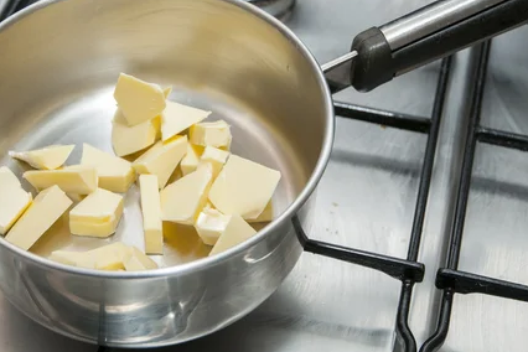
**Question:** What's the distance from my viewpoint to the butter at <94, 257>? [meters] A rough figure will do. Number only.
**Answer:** 0.54

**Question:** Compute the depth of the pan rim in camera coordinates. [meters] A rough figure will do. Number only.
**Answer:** 0.48

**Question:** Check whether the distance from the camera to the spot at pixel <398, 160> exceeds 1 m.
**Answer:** no

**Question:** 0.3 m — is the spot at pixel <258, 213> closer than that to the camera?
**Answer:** no

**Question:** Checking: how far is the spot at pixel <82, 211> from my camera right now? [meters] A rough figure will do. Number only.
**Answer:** 0.57

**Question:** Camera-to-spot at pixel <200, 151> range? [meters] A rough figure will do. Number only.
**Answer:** 0.60

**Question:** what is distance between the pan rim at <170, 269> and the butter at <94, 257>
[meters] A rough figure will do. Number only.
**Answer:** 0.07

